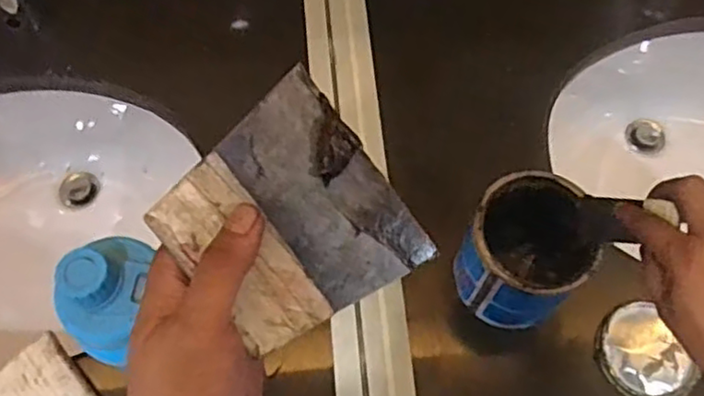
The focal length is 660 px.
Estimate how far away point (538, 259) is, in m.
0.550
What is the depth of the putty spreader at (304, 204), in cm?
30.5
